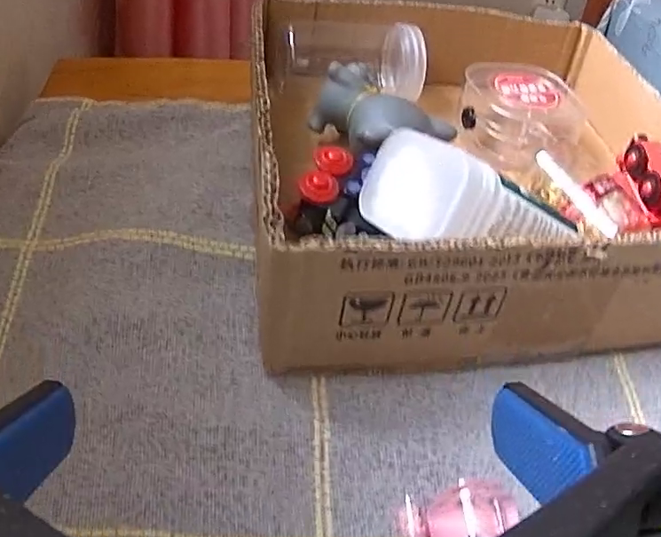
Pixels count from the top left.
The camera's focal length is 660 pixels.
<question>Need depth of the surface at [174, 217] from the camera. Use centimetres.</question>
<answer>Approx. 33.9 cm.</answer>
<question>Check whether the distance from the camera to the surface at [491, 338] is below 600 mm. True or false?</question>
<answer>True.</answer>
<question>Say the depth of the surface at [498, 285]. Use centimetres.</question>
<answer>Approx. 26.1 cm.</answer>
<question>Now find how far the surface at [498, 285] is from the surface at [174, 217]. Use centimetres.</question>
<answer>Approx. 17.2 cm.</answer>
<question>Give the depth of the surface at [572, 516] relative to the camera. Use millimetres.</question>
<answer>Approx. 75 mm.</answer>
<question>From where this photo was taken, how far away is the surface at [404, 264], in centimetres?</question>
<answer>Approx. 24.4 cm.</answer>
